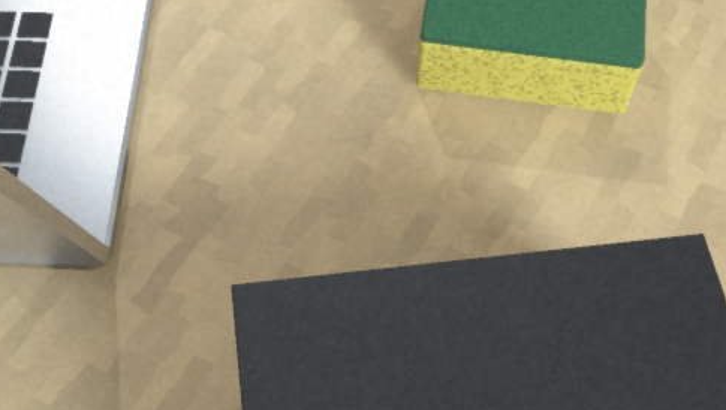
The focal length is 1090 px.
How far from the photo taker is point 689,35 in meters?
0.571

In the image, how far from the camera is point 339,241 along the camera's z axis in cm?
49.9

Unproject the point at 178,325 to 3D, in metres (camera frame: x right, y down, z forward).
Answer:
(-0.081, 0.053, 0.473)

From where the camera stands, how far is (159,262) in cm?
49.0

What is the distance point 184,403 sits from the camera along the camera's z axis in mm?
454

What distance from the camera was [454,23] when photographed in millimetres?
518

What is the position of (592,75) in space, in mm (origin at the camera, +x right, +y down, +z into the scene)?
(108, -61, 520)

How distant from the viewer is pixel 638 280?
388 mm

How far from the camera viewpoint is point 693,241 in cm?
39.7

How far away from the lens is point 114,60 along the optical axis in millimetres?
538

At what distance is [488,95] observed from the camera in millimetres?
542
